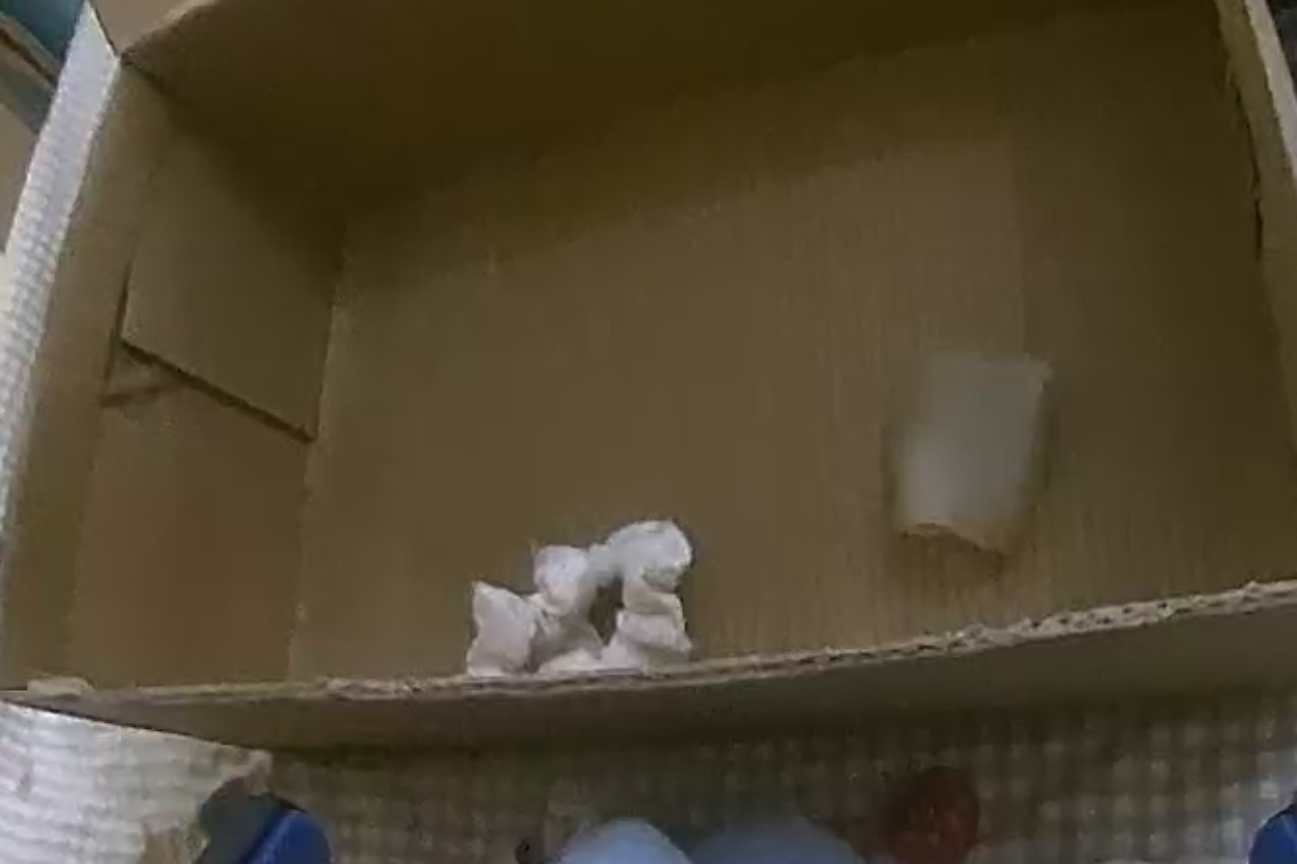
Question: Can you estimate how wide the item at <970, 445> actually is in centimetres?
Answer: Roughly 3.1 cm.

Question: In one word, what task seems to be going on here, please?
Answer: Packing

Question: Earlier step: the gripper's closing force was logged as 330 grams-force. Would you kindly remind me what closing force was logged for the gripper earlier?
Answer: 330 grams-force

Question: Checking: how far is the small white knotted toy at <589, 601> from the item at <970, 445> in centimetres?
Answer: approx 9.2 cm

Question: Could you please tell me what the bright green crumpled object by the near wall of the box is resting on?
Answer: It's white, not green; the cardboard.

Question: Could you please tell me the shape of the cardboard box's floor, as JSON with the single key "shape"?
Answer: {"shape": "rectangular"}

